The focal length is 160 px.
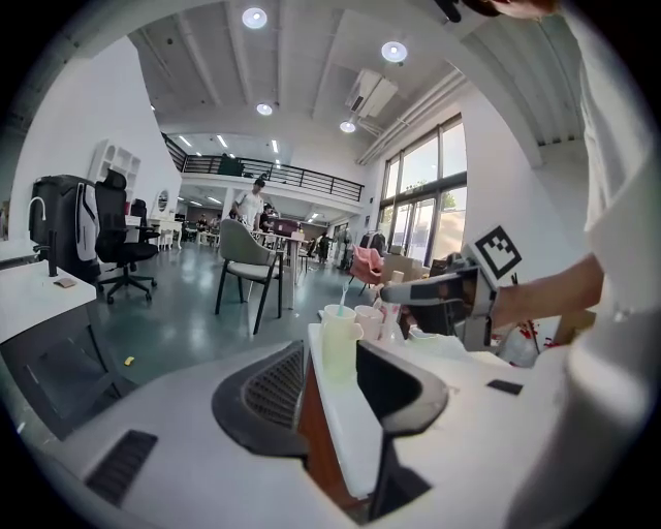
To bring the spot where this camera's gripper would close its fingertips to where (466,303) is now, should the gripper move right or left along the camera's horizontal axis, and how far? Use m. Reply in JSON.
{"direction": "right", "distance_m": 0.167}

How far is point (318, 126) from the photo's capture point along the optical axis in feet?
17.459

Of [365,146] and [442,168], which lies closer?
[442,168]

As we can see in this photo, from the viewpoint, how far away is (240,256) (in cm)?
97.2

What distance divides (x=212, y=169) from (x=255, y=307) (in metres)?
6.822

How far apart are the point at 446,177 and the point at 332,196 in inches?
167.11

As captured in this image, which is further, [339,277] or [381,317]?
[339,277]

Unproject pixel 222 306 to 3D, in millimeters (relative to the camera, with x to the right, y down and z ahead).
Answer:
(-1044, 416, 1325)

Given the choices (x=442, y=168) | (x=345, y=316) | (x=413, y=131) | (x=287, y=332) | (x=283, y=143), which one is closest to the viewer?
(x=345, y=316)

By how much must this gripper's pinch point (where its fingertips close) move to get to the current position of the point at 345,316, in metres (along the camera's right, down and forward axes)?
(0.032, 0.079, 0.269)

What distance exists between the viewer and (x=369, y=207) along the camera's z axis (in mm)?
5821

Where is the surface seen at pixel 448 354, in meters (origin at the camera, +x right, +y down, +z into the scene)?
(0.382, 0.292, 0.386)

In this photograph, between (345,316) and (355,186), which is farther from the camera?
(355,186)

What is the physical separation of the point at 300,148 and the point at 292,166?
89.4 centimetres

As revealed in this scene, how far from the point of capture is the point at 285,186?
5.588m

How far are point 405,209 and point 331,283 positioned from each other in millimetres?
3253

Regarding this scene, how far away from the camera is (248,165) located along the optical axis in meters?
5.476

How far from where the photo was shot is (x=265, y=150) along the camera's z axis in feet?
19.471

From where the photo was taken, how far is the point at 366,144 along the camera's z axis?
5.906 m

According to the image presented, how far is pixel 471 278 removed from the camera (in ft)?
0.498

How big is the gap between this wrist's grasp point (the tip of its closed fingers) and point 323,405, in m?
0.212

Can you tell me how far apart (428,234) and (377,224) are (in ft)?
7.991

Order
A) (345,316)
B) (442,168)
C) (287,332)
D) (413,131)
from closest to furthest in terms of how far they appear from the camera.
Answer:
1. (345,316)
2. (287,332)
3. (442,168)
4. (413,131)

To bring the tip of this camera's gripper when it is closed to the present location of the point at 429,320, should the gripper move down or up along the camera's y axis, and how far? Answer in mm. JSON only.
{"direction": "down", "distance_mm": 35}

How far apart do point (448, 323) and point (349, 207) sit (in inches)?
262.46

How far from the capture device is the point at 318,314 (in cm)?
164.8

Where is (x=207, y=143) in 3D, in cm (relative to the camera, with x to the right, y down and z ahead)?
(-551.3, -545.3, 486.7)
